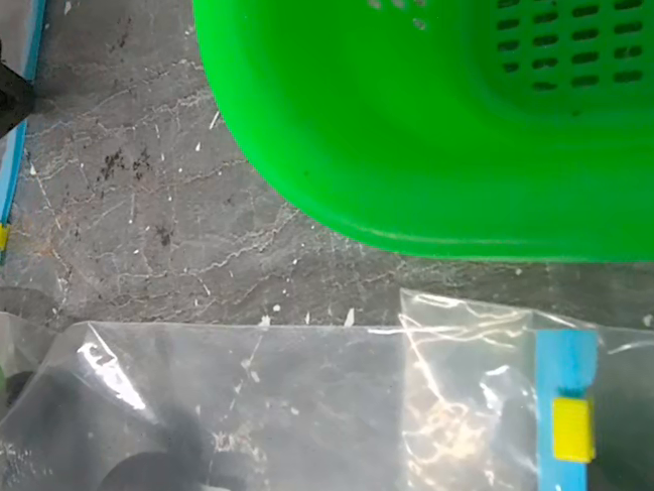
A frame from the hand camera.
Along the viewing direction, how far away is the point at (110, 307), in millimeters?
308
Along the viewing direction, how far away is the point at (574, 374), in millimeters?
171
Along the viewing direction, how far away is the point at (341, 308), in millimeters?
251
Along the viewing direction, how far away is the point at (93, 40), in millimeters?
318
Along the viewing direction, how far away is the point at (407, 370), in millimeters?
230
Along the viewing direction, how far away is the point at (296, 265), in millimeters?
261
